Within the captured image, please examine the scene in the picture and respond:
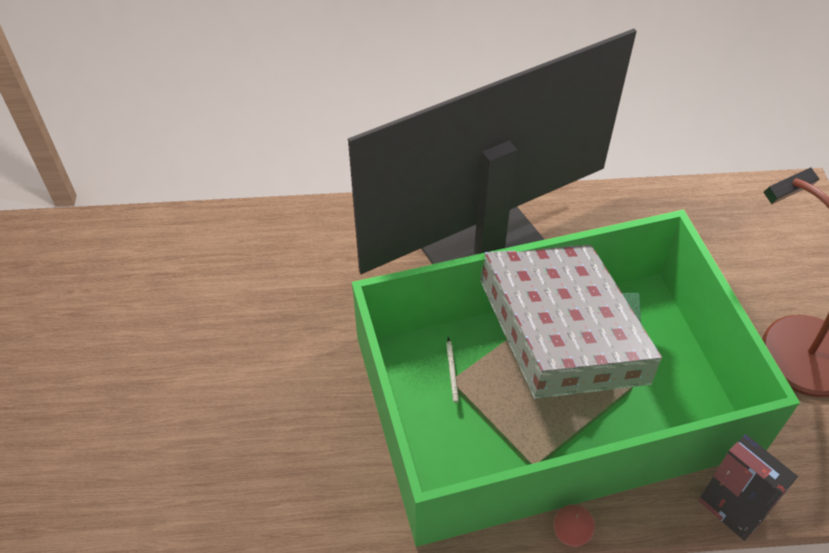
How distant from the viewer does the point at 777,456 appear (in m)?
1.48

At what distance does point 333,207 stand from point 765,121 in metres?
1.70

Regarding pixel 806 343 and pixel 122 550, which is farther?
pixel 806 343

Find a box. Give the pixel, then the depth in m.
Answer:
(567, 321), 1.399 m

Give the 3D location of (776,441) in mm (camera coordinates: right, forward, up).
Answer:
(605, 1499, -276)

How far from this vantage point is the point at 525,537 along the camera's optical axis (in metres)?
1.40

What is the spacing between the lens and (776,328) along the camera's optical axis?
63.53 inches

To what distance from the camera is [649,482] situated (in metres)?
1.45

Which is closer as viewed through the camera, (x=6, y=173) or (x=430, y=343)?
(x=430, y=343)

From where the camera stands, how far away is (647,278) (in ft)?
5.58

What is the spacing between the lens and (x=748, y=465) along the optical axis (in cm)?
127.8

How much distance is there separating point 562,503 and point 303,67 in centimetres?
202.5

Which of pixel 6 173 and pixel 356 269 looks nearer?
pixel 356 269

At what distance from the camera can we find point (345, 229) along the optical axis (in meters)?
1.78

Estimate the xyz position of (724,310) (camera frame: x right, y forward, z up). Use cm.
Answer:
(51.5, 149.2, -5.7)

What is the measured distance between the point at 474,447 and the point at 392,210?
0.42m

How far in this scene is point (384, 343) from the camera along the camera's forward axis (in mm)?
1614

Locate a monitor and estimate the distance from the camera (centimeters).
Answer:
[484,158], 151.7 centimeters

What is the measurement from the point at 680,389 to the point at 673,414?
53 mm
